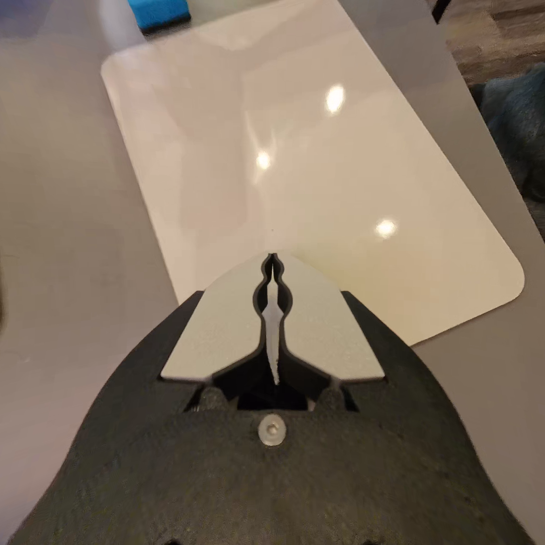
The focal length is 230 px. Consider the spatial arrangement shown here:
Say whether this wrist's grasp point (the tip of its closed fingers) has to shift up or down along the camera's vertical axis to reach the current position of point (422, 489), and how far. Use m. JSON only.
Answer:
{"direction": "down", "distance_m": 0.050}

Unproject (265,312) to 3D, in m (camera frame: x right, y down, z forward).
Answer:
(-0.005, 0.028, 0.157)

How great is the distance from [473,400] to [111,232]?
27.2 cm

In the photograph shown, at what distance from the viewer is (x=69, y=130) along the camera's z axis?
192 millimetres

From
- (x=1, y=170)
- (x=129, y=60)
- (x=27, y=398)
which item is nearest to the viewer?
(x=27, y=398)

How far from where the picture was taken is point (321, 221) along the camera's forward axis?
171mm

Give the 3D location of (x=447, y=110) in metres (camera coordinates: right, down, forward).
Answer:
(0.146, -0.135, 0.191)

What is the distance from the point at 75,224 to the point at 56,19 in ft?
0.715

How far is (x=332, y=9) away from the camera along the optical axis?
21.6cm

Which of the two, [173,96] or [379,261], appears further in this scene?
[173,96]

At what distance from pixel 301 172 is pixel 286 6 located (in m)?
0.179

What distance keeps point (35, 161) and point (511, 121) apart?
0.442 meters

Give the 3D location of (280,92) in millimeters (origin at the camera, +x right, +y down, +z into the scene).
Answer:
(6, -155, 197)

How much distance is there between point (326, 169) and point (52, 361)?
23.8cm

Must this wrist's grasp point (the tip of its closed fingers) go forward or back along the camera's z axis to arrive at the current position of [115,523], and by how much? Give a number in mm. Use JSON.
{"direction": "back", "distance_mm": 105}

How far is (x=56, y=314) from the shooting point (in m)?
0.160

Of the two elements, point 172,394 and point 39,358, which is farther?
point 39,358

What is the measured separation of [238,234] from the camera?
6.69 inches

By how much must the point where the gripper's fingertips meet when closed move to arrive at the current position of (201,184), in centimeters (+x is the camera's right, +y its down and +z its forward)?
(-5.7, -5.9, 3.6)

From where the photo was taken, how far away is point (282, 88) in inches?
7.77

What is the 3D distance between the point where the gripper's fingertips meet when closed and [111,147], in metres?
0.168

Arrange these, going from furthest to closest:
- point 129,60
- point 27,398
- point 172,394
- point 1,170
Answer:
point 129,60 > point 1,170 > point 27,398 > point 172,394

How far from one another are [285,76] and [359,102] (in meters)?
0.068

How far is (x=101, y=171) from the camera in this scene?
18.4 centimetres

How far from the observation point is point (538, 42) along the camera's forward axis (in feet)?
3.921

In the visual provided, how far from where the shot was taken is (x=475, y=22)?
1235 mm
